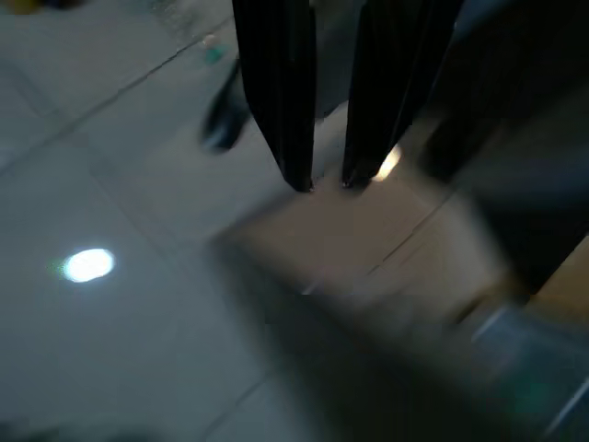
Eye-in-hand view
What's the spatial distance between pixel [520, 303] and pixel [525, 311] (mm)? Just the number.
53
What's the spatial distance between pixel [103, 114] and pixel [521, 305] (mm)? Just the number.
910
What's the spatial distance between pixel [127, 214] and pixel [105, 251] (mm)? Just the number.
74
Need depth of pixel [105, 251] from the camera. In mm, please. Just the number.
613
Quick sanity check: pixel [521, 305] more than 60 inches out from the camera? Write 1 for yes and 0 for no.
0
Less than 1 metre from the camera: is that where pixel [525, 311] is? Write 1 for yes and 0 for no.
1
